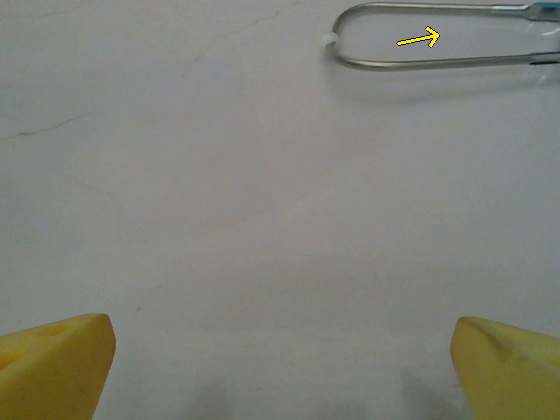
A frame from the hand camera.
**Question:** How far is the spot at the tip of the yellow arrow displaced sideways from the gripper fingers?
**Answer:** 0.104 metres to the right

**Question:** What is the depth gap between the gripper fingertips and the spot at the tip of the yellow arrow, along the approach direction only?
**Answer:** 0.190 metres

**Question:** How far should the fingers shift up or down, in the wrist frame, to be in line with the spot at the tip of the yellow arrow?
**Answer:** 0.074 metres up

